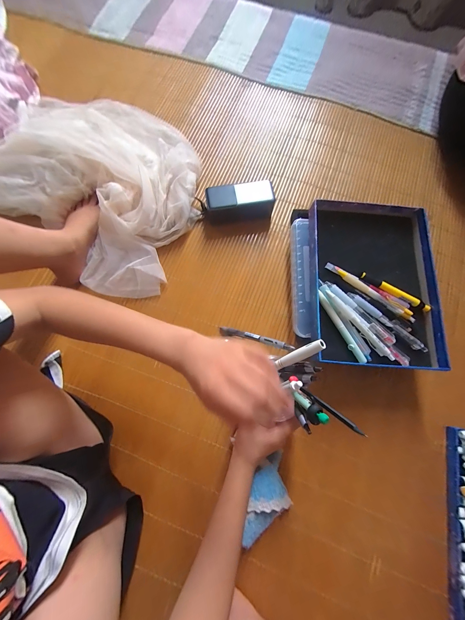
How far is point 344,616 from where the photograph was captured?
12.30 inches

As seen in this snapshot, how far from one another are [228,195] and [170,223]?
4.77 inches

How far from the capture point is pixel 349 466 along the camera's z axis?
36.1 cm

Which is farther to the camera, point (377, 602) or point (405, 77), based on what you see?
point (405, 77)

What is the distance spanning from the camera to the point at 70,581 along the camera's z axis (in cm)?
21.4

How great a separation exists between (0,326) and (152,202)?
31.0 centimetres

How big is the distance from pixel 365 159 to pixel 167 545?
79.1 cm

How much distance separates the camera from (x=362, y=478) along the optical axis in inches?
14.02

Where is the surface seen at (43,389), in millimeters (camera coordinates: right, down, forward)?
(-215, 91, 264)

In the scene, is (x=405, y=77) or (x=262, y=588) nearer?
(x=262, y=588)

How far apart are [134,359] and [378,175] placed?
0.628 m

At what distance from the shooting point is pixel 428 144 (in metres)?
0.538

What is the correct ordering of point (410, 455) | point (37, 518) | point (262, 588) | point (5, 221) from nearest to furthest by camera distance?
point (37, 518) → point (5, 221) → point (262, 588) → point (410, 455)

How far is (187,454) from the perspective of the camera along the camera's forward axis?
35.9cm

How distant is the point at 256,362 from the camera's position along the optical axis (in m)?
0.203

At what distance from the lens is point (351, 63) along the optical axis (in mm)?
578

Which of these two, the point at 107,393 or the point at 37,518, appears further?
the point at 107,393

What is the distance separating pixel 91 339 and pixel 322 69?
79.3 centimetres

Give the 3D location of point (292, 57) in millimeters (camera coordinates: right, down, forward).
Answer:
(153, -649, 593)

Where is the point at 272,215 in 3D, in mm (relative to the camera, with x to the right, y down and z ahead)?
(82, -190, 467)

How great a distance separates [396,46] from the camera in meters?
0.580

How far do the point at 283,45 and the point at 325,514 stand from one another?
101.7 cm

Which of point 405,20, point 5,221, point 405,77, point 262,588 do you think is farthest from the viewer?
point 405,20
